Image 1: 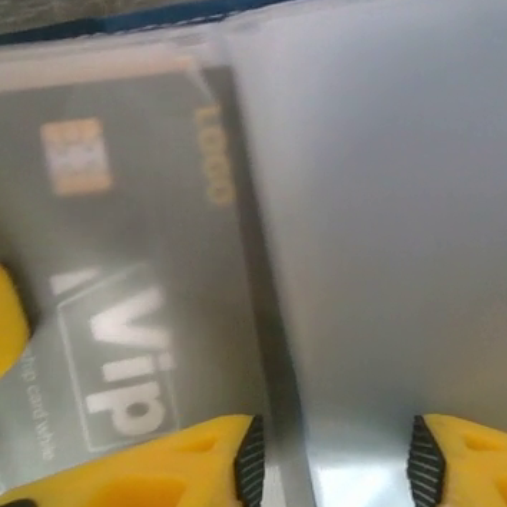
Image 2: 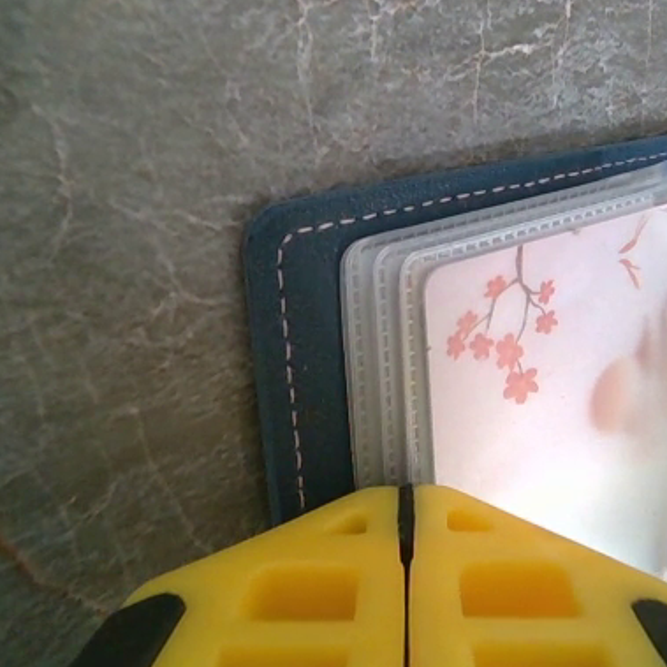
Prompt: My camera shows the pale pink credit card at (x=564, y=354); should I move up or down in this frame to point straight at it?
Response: Up.

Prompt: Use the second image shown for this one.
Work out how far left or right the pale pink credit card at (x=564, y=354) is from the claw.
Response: Right: 2.3 centimetres.

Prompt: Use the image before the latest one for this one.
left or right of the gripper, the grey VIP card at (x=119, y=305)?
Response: Left.

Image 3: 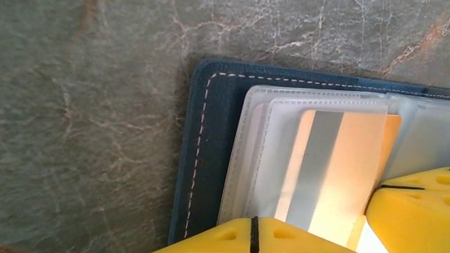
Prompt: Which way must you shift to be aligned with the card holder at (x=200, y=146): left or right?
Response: Left.

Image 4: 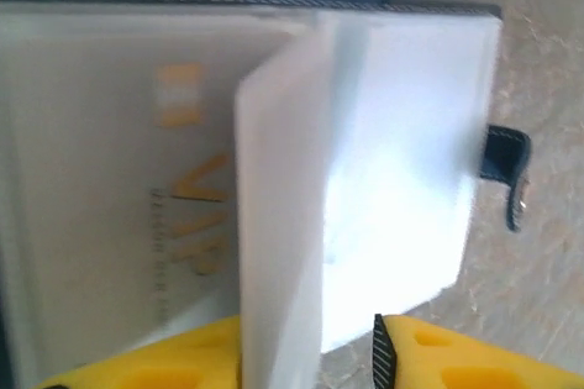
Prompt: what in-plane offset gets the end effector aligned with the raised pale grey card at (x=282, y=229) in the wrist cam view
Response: Left: 0.8 centimetres, up: 1.6 centimetres.

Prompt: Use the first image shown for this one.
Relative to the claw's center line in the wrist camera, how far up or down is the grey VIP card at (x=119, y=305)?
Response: Up: 1.8 centimetres.

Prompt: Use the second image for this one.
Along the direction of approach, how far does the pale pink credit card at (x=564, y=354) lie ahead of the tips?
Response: Approximately 1.6 centimetres.

